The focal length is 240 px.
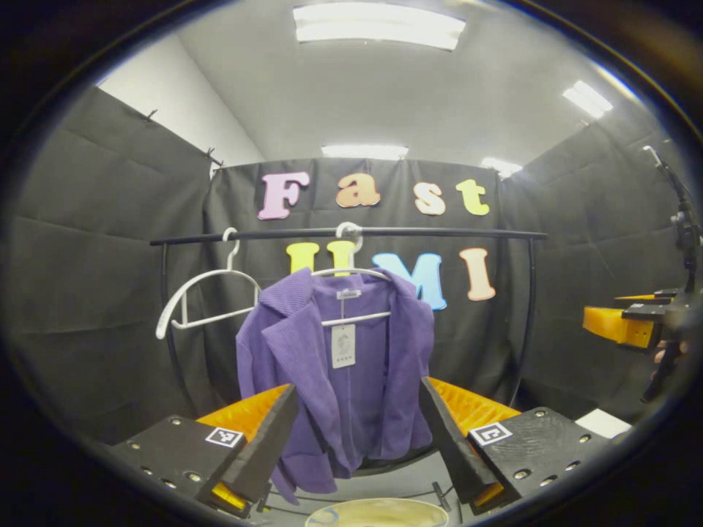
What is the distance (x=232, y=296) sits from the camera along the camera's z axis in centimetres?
102.7

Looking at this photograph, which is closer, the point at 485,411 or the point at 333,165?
the point at 485,411

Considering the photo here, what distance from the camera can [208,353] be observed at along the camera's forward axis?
3.086ft

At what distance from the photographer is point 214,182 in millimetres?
1257

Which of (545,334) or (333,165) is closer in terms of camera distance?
(545,334)

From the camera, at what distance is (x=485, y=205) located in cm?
112.4

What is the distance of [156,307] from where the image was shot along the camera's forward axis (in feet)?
2.401

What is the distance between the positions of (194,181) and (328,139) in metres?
2.162

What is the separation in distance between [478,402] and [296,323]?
0.261m

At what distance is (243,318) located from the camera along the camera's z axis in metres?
0.975

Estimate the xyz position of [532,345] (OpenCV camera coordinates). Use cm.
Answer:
(75.6, 38.8, 69.9)

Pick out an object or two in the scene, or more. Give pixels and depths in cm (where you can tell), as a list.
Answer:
- black rail (390, 233): 44.2 cm
- purple jacket (340, 373): 41.8 cm
- empty hanger (204, 300)
- white hanger (351, 274)

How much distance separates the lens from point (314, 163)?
51.74 inches

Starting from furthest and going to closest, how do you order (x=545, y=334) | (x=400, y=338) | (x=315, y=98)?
1. (x=315, y=98)
2. (x=545, y=334)
3. (x=400, y=338)

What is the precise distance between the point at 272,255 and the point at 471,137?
9.744 ft

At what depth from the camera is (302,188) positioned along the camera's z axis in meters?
1.260

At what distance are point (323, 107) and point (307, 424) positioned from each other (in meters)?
2.892

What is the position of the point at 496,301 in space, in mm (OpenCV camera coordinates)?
(750, 220, 1022)
